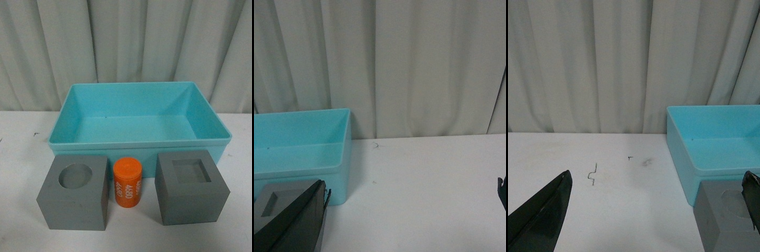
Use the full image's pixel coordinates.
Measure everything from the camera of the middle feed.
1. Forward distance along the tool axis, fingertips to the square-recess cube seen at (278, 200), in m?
Approximately 0.170 m.
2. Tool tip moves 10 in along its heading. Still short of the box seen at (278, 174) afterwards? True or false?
False.
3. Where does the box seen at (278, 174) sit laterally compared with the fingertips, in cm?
18.9 cm to the left to line up with the box seen at (278, 174).
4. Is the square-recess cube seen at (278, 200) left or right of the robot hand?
Left, I think.
